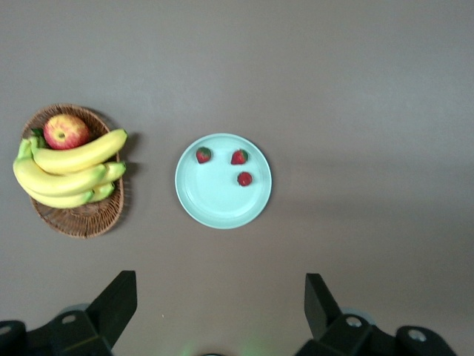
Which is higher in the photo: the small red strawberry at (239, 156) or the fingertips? the small red strawberry at (239, 156)
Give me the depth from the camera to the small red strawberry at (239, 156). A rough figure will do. roughly 575 millimeters
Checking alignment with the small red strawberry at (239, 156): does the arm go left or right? right
